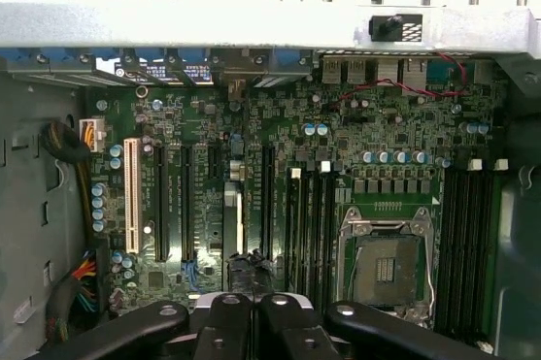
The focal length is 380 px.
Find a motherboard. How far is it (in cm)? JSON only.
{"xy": [311, 177], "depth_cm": 29.2}
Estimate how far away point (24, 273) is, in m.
0.211
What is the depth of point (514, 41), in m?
0.140
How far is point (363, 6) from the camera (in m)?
0.138
